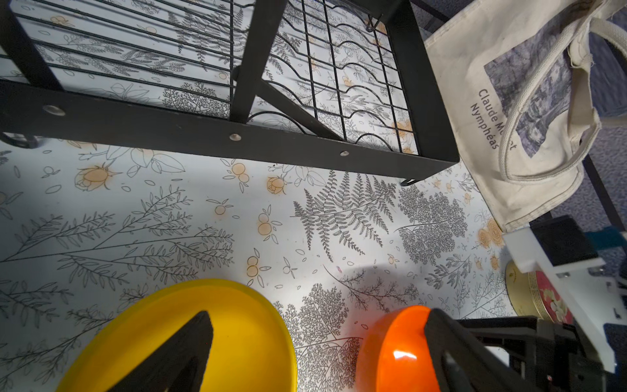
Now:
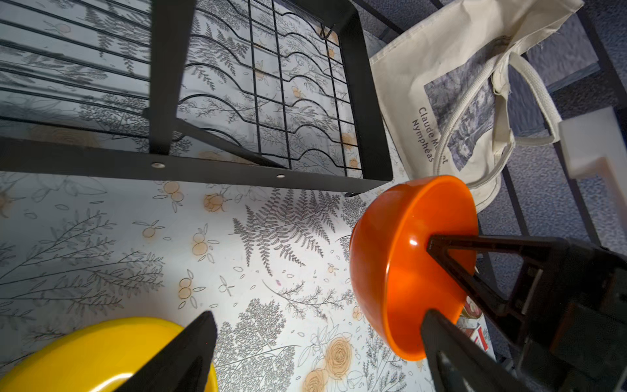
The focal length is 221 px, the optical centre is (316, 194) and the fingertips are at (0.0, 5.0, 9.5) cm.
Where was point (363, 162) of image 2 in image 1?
[421, 146]
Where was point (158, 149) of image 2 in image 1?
[237, 118]
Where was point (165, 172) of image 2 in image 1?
[240, 145]
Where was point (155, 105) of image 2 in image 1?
[245, 64]
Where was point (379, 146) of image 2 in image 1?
[440, 124]
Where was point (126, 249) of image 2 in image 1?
[201, 224]
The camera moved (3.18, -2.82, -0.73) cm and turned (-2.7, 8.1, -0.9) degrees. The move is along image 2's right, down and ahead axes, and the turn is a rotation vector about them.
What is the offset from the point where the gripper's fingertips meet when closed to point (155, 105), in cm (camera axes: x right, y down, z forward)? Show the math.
In image 1: (245, 64)
Lens distortion: small
With the camera's turn undone = (245, 64) rotated by (2.7, -8.1, 0.9) degrees = (208, 40)
Parallax in y = 40 − 105 = -65 px
Pixels from centre = 40 − 194 = -154 px
Depth = (focal length × move down − pixels from centre × move ahead) ÷ parallax = (221 × (-2.82) − (-154) × (-0.73)) ÷ (-65) = (-623.22 − 112.42) ÷ (-65) = -735.64 ÷ (-65) = 11.3 cm
Right of the camera ≈ -8.3 cm
Down from the camera ≈ -4.3 cm
From the fingertips = (right, down, depth) − fingertips = (-8.3, -4.3, 11.3) − (0.0, 5.0, 9.5) = (-8.3, -9.3, 1.8) cm
Between the fingers? no
